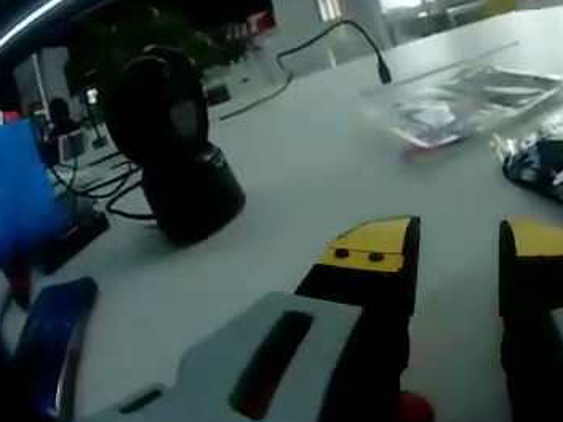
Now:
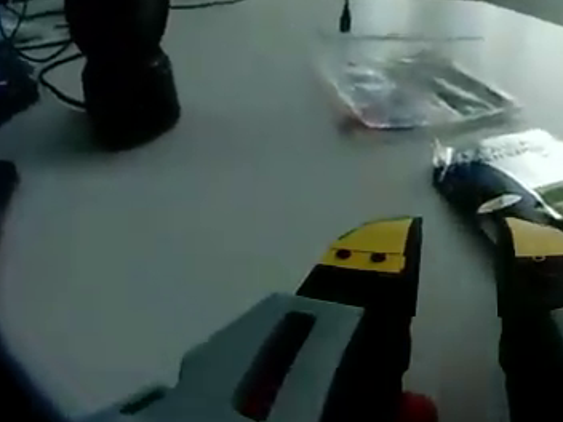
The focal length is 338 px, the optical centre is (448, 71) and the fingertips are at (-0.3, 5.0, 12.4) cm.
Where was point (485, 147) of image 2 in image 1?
[547, 126]
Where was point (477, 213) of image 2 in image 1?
[553, 185]
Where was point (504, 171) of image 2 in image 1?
out of view
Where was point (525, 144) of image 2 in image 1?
out of view
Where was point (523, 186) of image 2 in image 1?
out of view
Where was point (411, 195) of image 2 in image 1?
[485, 190]
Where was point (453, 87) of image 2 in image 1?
[502, 88]
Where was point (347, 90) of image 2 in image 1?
[400, 125]
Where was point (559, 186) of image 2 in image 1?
out of view
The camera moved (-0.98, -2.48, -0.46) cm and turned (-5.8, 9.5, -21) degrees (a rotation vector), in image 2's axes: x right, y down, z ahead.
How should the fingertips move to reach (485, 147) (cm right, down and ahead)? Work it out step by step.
Same point in image 1: (547, 126)
Lens distortion: small
Without the rotation = (547, 126) rotated by (5.8, -9.5, 21) degrees = (470, 111)
Shift in y = 111 - 147 = -36 px
Pixels from centre = 111 - 71 = 40 px
Depth = (focal length × move down - pixels from centre × move ahead) / shift = (338 × (-2.48) - 40 × (-0.46)) / (-36) = (-838.24 - (-18.4)) / (-36) = -819.84 / (-36) = 22.8 cm
Right of the camera ≈ 2.5 cm
Down from the camera ≈ 5.3 cm
From the fingertips = (right, down, depth) - fingertips = (2.5, 5.3, 22.8) - (-0.3, 5.0, 12.4) = (2.8, 0.3, 10.4) cm
Between the fingers? no
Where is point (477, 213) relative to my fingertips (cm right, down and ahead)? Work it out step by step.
Same point in image 1: (553, 185)
Lens distortion: large, but it has little effect on this depth
Without the rotation = (553, 185) rotated by (5.8, -9.5, 21) degrees = (454, 164)
Shift in y = 164 - 213 = -49 px
Pixels from centre = 164 - 71 = 93 px
Depth = (focal length × move down - pixels from centre × move ahead) / shift = (338 × (-2.48) - 93 × (-0.46)) / (-49) = (-838.24 - (-42.78)) / (-49) = -795.46 / (-49) = 16.2 cm
Right of the camera ≈ 1.5 cm
Down from the camera ≈ 7.3 cm
From the fingertips = (right, down, depth) - fingertips = (1.5, 7.3, 16.2) - (-0.3, 5.0, 12.4) = (1.8, 2.3, 3.8) cm
Between the fingers? no
